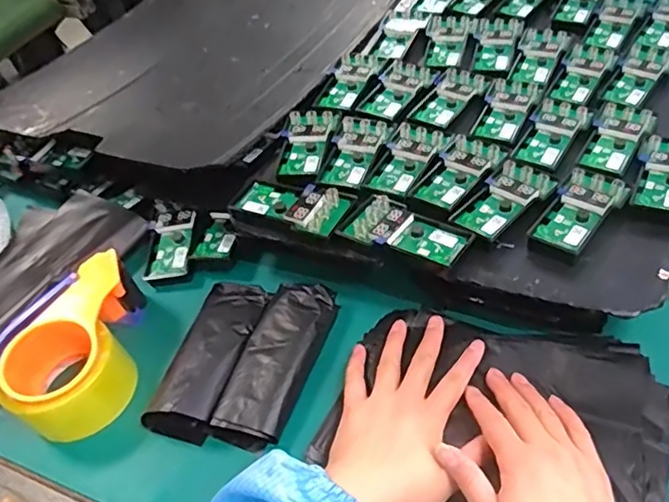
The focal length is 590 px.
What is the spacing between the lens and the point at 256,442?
504 mm

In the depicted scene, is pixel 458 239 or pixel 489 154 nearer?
pixel 458 239

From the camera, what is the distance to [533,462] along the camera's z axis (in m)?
0.393

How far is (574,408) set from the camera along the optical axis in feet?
1.485

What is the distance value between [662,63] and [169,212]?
59.8cm

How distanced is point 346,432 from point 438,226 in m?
0.200

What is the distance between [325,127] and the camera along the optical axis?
67.0 centimetres

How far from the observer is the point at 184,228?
2.238 feet

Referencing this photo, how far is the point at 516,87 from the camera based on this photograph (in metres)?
0.666

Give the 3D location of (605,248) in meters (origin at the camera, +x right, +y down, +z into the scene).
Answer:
(0.244, -0.002, 0.503)

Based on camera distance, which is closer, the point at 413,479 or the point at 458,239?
the point at 413,479

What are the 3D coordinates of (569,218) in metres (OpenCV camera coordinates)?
(0.215, -0.029, 0.516)

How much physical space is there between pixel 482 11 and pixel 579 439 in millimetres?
612

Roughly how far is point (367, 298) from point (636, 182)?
0.928 ft

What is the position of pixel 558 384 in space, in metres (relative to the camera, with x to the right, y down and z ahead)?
(0.188, 0.112, 0.471)

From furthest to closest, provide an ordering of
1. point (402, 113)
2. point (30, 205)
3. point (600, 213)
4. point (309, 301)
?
point (30, 205)
point (402, 113)
point (309, 301)
point (600, 213)

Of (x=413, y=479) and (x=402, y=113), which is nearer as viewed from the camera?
(x=413, y=479)

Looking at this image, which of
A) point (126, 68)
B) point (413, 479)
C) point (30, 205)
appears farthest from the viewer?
point (126, 68)

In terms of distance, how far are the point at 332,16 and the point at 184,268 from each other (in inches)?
17.74

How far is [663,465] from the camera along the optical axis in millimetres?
412

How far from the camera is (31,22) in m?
1.250

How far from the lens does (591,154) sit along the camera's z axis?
0.581m

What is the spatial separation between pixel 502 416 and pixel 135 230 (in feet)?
1.497
